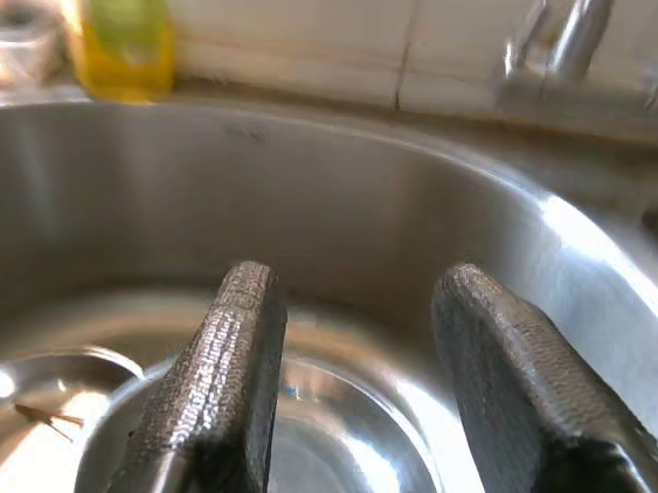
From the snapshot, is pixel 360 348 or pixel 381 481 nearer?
pixel 381 481

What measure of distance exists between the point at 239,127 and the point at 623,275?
271mm

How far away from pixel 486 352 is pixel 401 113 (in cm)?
34.5

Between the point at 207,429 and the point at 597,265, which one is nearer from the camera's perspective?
the point at 207,429

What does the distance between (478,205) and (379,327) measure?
0.142 metres

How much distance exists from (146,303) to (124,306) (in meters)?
0.018

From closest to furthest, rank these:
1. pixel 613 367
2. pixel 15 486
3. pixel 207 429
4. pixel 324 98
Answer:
1. pixel 207 429
2. pixel 613 367
3. pixel 15 486
4. pixel 324 98

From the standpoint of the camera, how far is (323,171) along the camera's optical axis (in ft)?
1.227

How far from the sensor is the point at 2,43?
0.312 m

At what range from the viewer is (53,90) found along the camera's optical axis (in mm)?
334

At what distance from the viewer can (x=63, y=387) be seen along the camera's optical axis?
346 mm

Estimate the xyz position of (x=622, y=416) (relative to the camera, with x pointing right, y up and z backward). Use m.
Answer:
(0.036, -0.021, -0.060)

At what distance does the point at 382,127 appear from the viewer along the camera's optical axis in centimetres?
36.9

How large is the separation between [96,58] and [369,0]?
20.8 centimetres

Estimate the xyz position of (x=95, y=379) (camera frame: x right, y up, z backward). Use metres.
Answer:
(-0.177, -0.101, -0.355)

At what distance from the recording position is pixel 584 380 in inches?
2.48

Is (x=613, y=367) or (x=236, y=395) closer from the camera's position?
(x=236, y=395)

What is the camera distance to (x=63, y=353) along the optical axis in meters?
0.358

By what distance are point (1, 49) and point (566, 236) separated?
1.283 feet

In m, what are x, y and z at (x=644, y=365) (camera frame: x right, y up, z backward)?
(0.156, -0.059, -0.238)

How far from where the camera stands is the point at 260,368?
0.066 m

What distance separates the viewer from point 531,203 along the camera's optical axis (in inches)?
12.49

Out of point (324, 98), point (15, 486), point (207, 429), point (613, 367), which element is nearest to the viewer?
point (207, 429)
